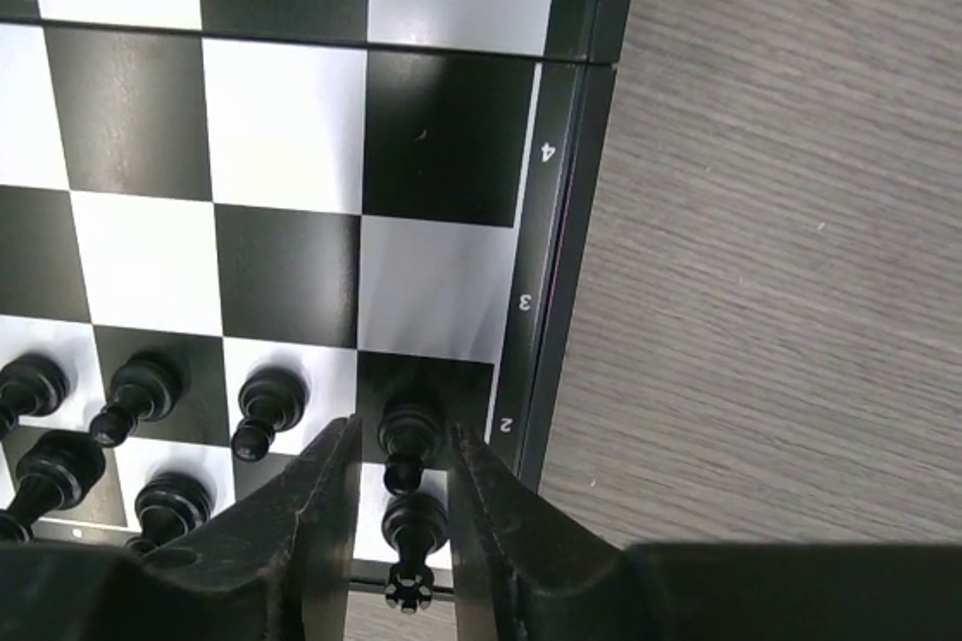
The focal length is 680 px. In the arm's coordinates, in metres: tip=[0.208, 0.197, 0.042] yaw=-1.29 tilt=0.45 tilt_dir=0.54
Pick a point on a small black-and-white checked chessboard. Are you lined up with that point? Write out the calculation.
Small black-and-white checked chessboard: at (231, 161)
Going straight down, the gripper lands at: (405, 421)
Error right in the image ≈ -0.035 m
Error up in the image ≈ 0.058 m
Image right, in the arm's axes = (cos(yaw), sin(yaw)) = (cos(-1.29), sin(-1.29)) = (0.277, -0.961)
Image up, in the arm's axes = (-sin(yaw), cos(yaw)) = (0.961, 0.277)
Move = error right × image right + error up × image up = -0.035 × (0.277, -0.961) + 0.058 × (0.961, 0.277) = (0.046, 0.050) m
Target = tip + move = (0.208, 0.197) + (0.046, 0.050) = (0.254, 0.247) m
Length of the move = √(0.046² + 0.050²) = 0.068 m
Lined up (within 0.02 m)? 0.068 ≥ 0.02, so no
